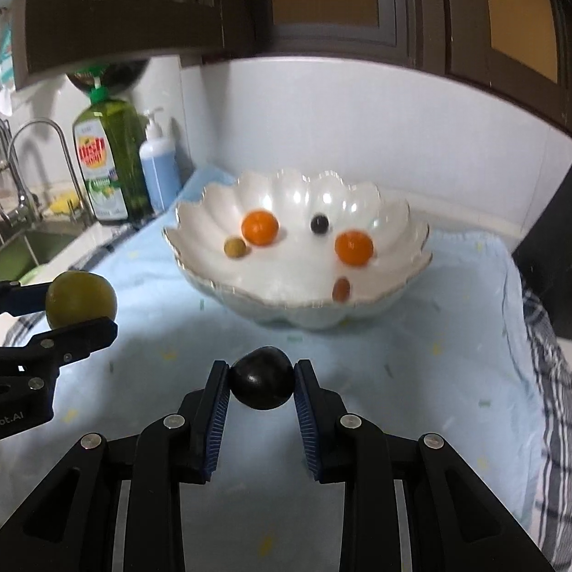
A gripper closing on the dark plum at 262,384 needs an opening of about 28 millimetres.
Of the dark plum at 262,384 and the sink at 24,252, the one sitting further away is the sink.
From the viewpoint of this photo, the white scalloped bowl at 294,313 is 202 millimetres away.
